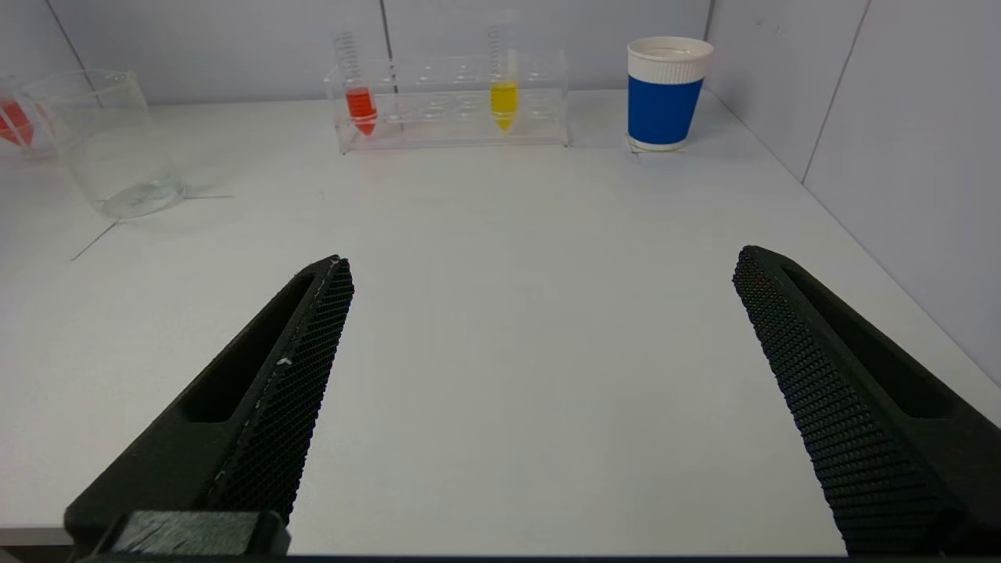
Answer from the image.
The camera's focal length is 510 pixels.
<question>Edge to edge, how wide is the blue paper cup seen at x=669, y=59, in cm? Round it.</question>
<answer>6 centimeters</answer>
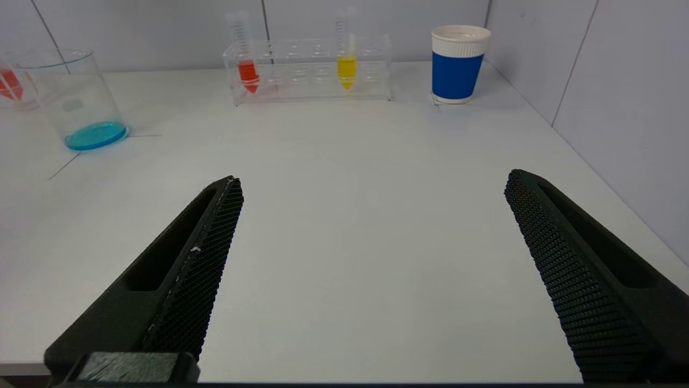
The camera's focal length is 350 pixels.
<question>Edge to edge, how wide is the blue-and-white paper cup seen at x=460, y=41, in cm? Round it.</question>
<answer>6 centimeters</answer>
